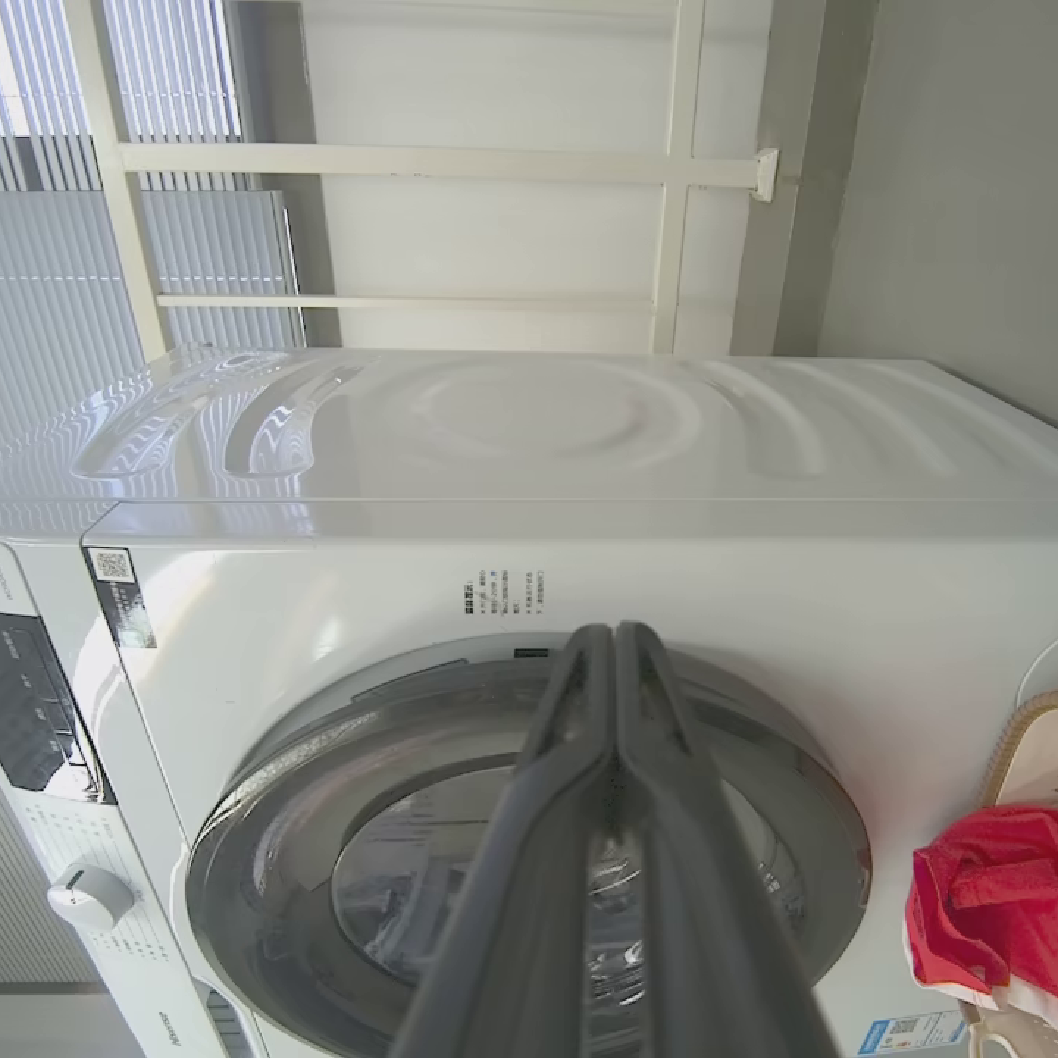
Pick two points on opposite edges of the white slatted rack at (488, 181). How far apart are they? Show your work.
Physical size: about 88.2 cm
Opposite edges: (102, 181), (773, 181)
Apparent size = 773 - 102 = 671 px
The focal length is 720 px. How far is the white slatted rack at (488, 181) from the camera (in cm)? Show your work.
Distance = focal length * physical size / apparent size = 720 * 88.2 / 671 = 94.6 cm
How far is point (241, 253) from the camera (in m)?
1.010
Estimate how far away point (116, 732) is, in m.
0.411
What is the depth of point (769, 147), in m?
1.026
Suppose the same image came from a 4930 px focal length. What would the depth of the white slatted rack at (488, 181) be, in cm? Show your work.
Distance = focal length * physical size / apparent size = 4930 * 88.2 / 671 = 648.0 cm
